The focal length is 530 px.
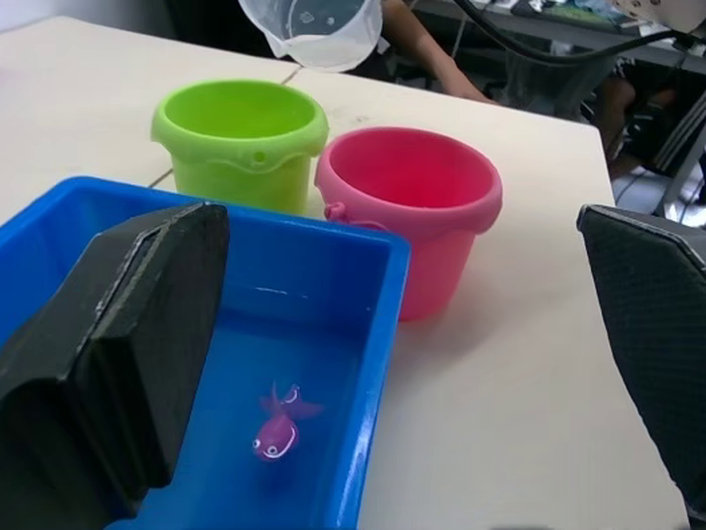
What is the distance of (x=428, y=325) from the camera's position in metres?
0.318

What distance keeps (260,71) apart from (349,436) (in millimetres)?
568

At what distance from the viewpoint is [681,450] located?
0.224 ft

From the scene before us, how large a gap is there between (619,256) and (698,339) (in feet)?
0.073

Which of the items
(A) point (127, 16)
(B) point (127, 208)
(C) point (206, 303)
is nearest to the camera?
(C) point (206, 303)

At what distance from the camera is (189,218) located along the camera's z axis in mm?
78

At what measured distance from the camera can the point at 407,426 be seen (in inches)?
10.04

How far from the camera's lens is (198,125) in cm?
35.7

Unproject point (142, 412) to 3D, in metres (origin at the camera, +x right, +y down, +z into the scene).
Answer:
(-0.025, 0.018, 0.063)

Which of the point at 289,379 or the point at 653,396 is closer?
the point at 653,396

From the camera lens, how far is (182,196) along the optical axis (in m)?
0.276

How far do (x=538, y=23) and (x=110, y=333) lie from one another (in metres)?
1.147

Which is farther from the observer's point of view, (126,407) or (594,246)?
(594,246)

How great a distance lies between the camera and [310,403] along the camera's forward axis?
0.247 metres

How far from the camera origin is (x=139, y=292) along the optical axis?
6.2 cm

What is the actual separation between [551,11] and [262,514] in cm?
111.6

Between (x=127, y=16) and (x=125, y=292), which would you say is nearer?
(x=125, y=292)

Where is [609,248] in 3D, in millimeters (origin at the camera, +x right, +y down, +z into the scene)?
(43, -3, 86)

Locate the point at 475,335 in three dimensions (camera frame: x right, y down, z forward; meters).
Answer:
(0.074, 0.042, 0.315)

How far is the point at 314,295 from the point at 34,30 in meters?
0.678

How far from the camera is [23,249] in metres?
0.247

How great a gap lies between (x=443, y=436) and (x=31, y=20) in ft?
2.579

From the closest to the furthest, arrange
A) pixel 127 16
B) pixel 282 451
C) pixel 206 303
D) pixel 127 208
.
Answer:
pixel 206 303 → pixel 282 451 → pixel 127 208 → pixel 127 16
